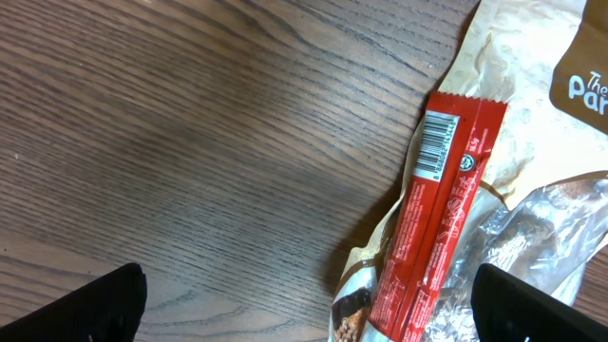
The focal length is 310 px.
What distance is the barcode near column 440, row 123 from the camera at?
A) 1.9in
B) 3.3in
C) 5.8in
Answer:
C)
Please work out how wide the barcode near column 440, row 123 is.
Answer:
0.5in
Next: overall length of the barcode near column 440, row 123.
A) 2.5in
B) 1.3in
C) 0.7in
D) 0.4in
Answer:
B)
